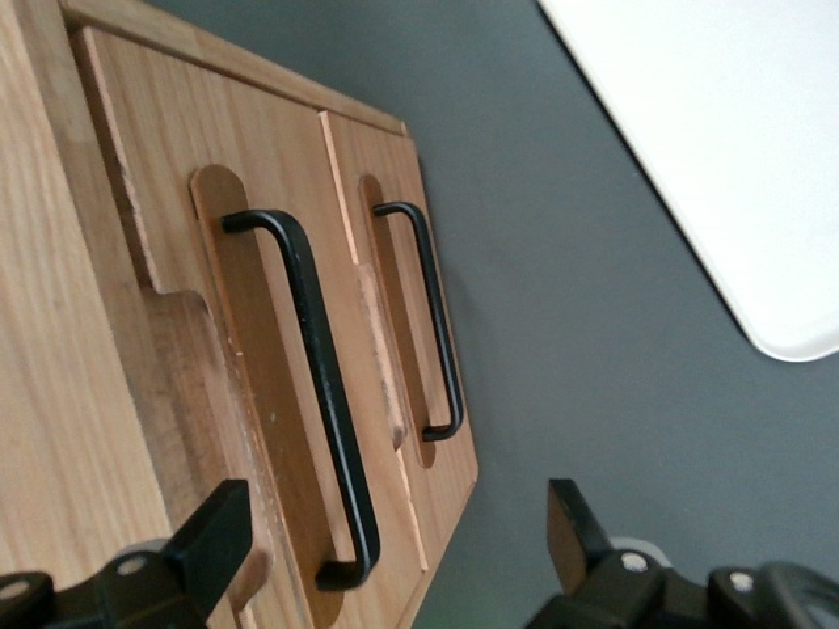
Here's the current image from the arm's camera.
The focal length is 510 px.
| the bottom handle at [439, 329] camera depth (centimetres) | 35.1 |
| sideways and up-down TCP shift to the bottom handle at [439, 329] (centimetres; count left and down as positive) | (-1.9, -1.8) |
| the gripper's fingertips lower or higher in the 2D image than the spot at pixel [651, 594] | higher |
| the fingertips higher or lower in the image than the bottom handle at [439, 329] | lower |
